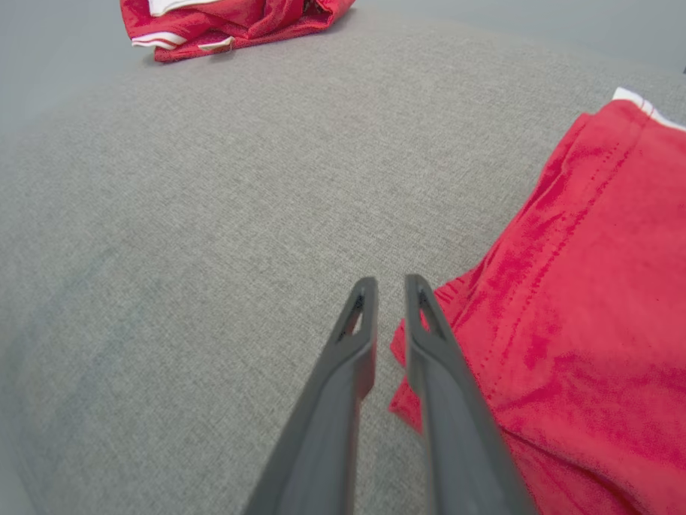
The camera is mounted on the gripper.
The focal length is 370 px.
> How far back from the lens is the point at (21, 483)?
16.8cm
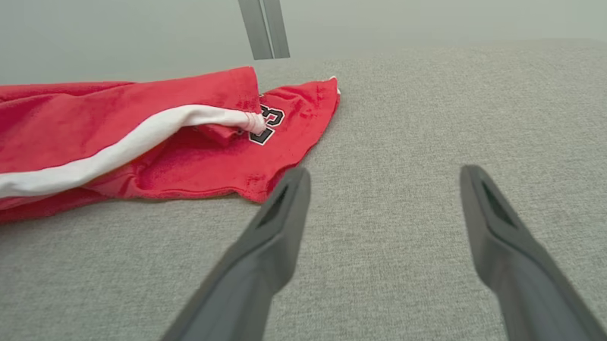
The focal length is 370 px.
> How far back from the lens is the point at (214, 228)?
24.2cm
